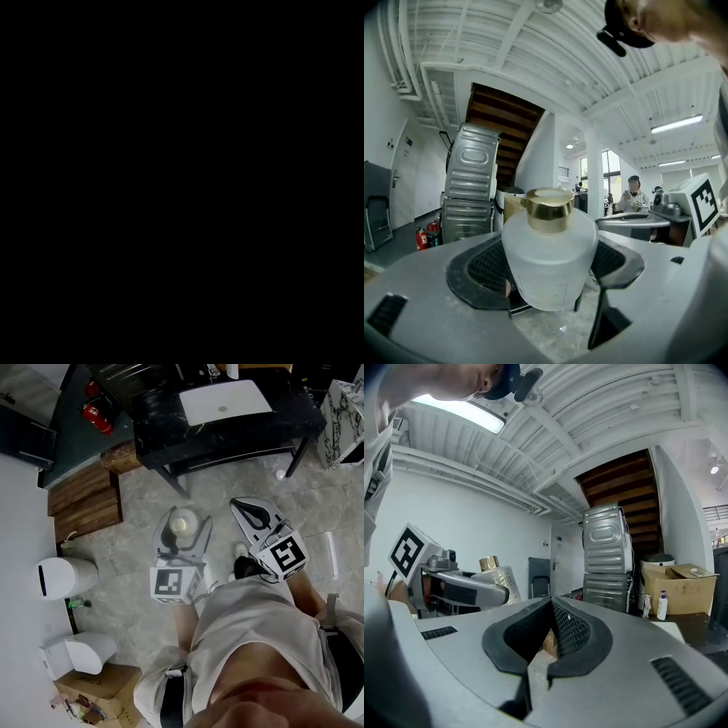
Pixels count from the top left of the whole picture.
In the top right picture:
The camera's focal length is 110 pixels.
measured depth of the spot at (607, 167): 666.3 cm
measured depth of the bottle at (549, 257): 6.3 cm
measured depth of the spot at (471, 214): 94.2 cm
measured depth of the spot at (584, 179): 696.4 cm
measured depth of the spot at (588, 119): 180.5 cm
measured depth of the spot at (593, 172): 186.6 cm
